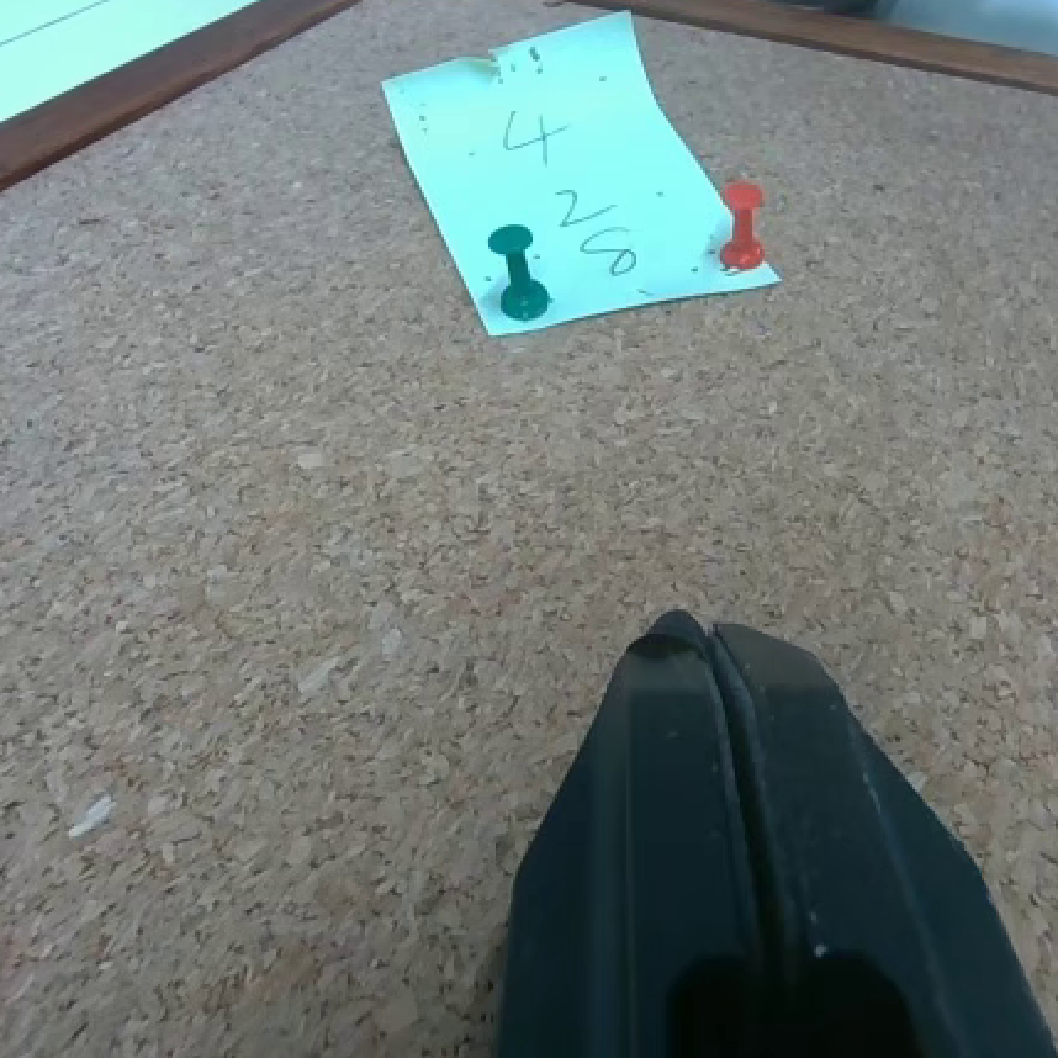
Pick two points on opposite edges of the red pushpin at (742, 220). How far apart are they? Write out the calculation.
Actual span ≈ 1.5 cm
Endpoints: (742, 181), (742, 270)
Apparent span = 270 - 181 = 89 px
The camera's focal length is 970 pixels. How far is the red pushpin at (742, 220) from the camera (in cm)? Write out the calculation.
Depth = focal length × actual span / apparent span = 970 × 1.5 / 89 = 16.3 cm
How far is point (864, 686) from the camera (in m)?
0.11
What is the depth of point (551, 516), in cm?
12.3
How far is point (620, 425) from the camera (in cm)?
13.6
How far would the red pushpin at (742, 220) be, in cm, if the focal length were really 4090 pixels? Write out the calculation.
Depth = focal length × actual span / apparent span = 4090 × 1.5 / 89 = 68.9 cm
